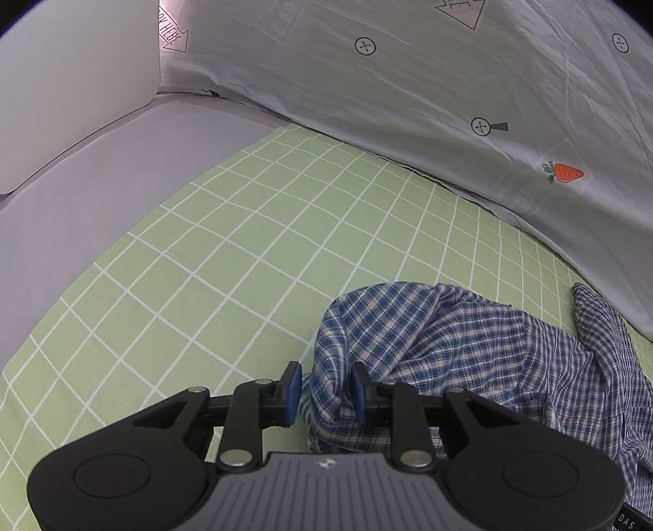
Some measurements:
The sheet seen at (245, 253) and pixel (432, 188): which of them is farther from the lens? pixel (432, 188)
What's the depth of pixel (425, 83) in this frame? approx. 313 mm
Can you tell how far pixel (426, 334) is from the camera? approx. 197 mm
